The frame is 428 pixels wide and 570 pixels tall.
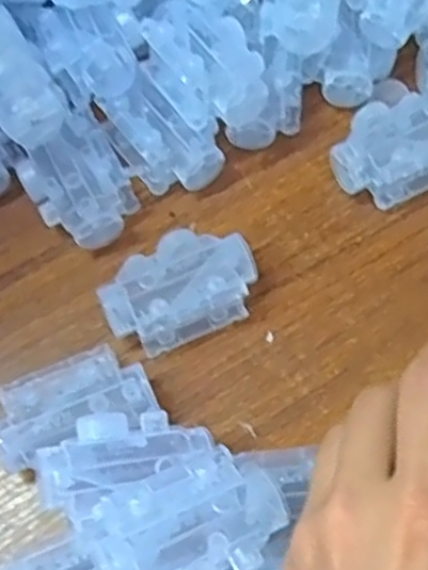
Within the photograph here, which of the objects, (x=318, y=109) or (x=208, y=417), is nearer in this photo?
(x=208, y=417)

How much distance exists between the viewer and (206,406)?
33.4 cm

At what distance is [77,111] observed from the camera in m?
0.37

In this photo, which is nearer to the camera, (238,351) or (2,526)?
(2,526)

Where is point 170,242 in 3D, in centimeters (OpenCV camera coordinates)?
(-2.0, -1.9, 35.2)

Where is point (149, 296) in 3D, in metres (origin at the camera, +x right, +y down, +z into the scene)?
(-0.028, 0.006, 0.328)

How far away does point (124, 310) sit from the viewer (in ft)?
1.09

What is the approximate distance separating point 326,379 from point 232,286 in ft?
0.20

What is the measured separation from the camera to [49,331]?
353 mm

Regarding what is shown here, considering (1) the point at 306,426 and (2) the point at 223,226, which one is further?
(2) the point at 223,226

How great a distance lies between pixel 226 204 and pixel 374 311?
0.09m

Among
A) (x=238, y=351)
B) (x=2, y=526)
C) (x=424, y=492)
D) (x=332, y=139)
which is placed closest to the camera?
(x=424, y=492)

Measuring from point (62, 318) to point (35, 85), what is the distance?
0.10 meters

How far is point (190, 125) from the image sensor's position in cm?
36.3

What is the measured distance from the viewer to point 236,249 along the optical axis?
343 mm

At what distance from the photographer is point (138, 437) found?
29.6cm

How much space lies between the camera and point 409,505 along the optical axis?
0.682 ft

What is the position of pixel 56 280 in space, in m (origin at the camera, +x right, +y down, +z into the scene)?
(-0.077, -0.001, 0.365)

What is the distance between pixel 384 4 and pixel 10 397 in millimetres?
246

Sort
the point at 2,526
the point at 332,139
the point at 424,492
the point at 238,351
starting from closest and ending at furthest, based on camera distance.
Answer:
the point at 424,492 → the point at 2,526 → the point at 238,351 → the point at 332,139

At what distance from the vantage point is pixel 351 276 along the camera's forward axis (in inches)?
14.26

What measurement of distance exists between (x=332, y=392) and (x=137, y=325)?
93mm
